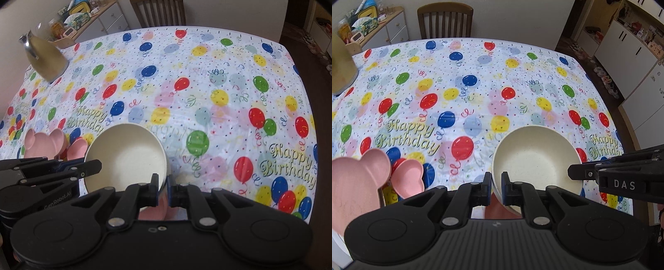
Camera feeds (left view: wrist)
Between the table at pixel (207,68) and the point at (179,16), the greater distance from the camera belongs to the point at (179,16).
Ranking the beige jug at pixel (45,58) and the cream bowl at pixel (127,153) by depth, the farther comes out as the beige jug.
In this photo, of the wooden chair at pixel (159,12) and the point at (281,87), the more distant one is the wooden chair at pixel (159,12).
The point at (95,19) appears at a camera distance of 28.1 inches.
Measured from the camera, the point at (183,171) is 11.2 inches away.
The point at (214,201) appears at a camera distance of 3.2 inches.
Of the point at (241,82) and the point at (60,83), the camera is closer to the point at (241,82).
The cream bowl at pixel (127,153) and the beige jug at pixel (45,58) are 24.0 inches apart.
